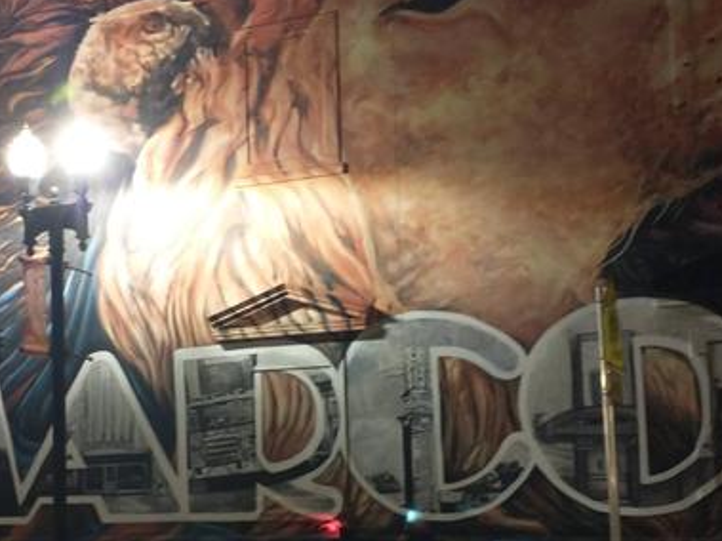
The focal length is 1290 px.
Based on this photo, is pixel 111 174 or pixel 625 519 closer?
pixel 625 519

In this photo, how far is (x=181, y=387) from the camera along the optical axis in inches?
588

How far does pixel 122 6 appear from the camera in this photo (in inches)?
633

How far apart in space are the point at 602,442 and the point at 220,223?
16.6 ft

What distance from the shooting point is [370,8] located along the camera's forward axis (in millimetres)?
14883

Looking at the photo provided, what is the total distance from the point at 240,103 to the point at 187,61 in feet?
3.15

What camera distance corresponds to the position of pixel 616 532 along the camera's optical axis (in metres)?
11.2

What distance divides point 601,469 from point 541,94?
4044 millimetres

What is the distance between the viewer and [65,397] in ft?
47.6

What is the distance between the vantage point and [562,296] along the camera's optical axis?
1370 centimetres

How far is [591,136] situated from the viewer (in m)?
13.9

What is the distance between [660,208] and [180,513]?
627 centimetres

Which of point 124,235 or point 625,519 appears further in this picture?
point 124,235

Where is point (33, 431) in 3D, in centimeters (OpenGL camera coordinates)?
(-401, -197, -1546)

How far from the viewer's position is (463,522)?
44.7 ft

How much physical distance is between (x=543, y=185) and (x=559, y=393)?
2.22 meters

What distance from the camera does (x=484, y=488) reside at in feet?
44.7

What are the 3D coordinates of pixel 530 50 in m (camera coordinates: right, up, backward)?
(1.81, 2.36, -14.28)

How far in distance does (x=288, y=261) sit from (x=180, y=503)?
3066 mm

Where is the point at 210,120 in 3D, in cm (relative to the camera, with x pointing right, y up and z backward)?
(-180, 178, -1542)
